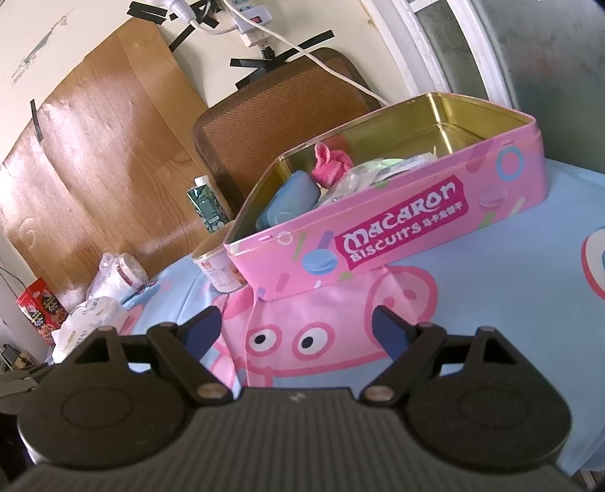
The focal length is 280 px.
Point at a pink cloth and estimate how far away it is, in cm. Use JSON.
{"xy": [331, 166], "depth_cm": 36.2}
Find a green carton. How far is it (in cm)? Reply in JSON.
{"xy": [208, 204], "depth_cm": 50.7}
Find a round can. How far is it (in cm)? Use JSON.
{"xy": [221, 270], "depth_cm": 29.5}
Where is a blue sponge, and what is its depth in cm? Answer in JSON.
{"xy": [289, 202], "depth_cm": 32.0}
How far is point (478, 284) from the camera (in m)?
0.150
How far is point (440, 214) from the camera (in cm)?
18.4
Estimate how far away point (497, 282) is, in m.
0.142
